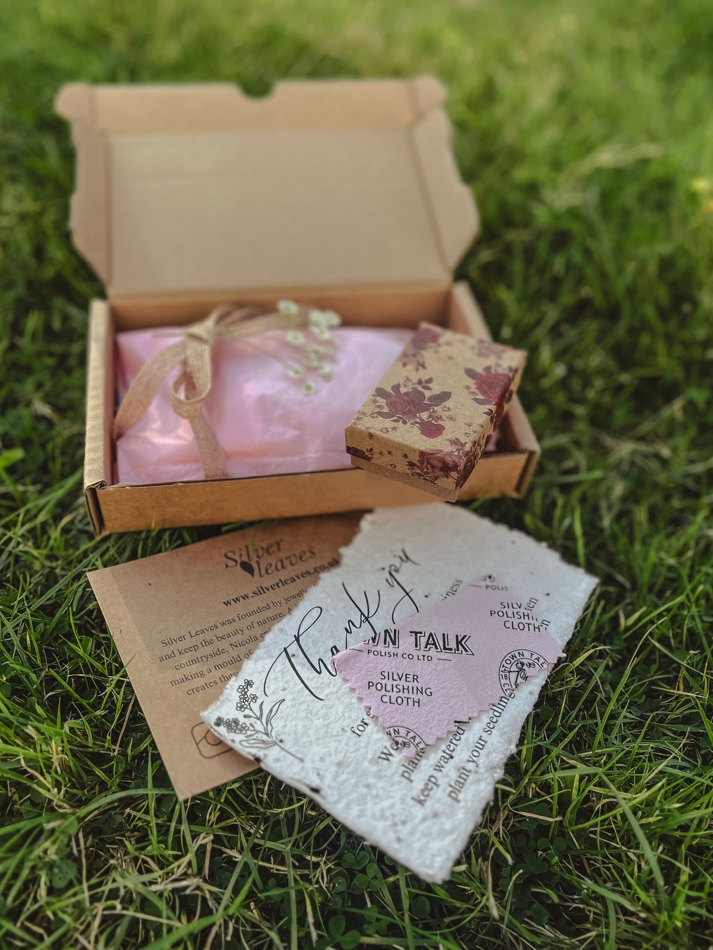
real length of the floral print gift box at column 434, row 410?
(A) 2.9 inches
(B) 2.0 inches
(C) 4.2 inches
(A)
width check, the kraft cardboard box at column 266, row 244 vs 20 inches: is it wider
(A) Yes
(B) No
(B)
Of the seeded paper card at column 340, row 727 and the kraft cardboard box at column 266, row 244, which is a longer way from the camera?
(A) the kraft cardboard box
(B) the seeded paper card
(A)
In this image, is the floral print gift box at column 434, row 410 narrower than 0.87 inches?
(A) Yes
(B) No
(B)
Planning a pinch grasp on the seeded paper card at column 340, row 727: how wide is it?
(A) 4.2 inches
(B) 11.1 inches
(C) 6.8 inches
(A)
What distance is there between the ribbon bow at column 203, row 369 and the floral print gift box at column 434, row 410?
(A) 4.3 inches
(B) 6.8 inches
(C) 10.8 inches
(A)
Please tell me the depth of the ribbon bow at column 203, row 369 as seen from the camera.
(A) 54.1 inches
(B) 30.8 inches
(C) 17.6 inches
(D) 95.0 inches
(C)
